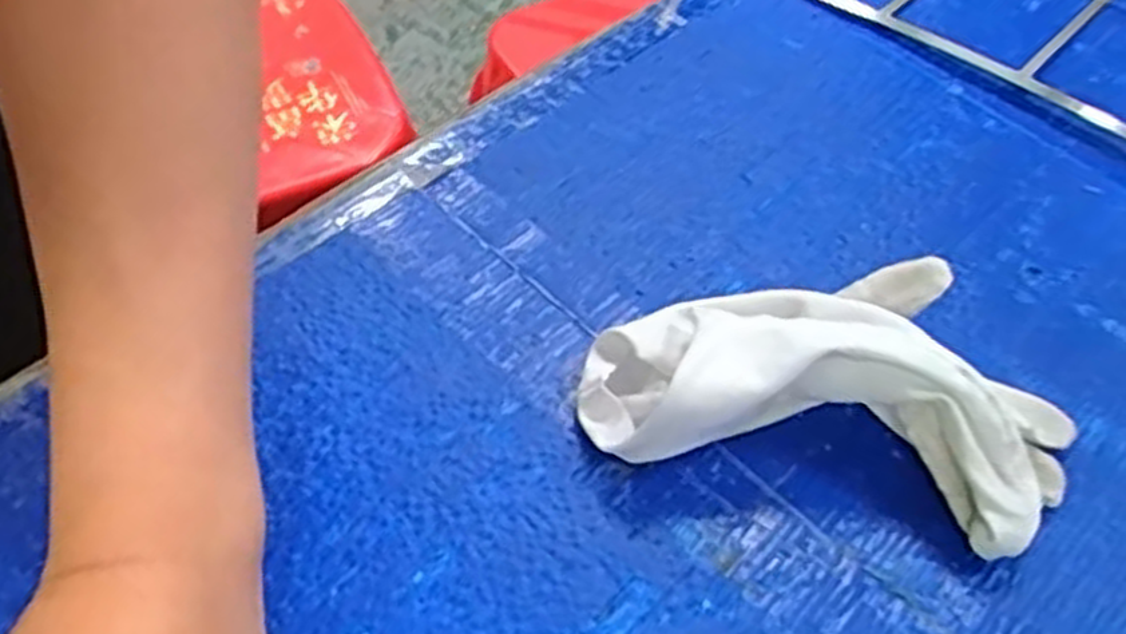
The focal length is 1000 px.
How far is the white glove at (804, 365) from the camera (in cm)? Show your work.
Opposite edges: (586, 354), (1065, 485)
Real span ≈ 15.7 cm
Span in pixels = sqrt((1065 - 586)^2 + (485 - 354)^2) = 497 px
Distance from the camera = focal length * real span / span in pixels = 1000 * 15.7 / 497 = 31.6 cm
